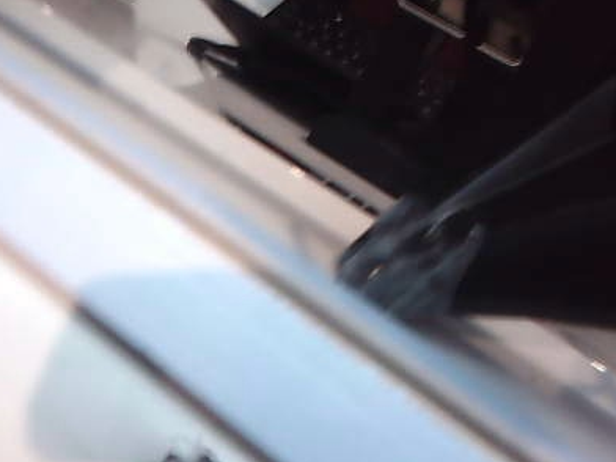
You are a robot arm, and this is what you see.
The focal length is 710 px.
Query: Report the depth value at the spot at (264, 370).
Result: The spot at (264, 370) sits about 10.5 cm away.
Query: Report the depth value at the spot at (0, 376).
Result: The spot at (0, 376) sits about 10.6 cm away.
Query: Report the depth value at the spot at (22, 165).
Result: The spot at (22, 165) sits about 11.7 cm away.
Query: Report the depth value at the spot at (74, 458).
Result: The spot at (74, 458) sits about 10.3 cm away.
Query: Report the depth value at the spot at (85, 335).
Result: The spot at (85, 335) sits about 10.7 cm away.
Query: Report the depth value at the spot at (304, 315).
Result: The spot at (304, 315) sits about 10.7 cm away.
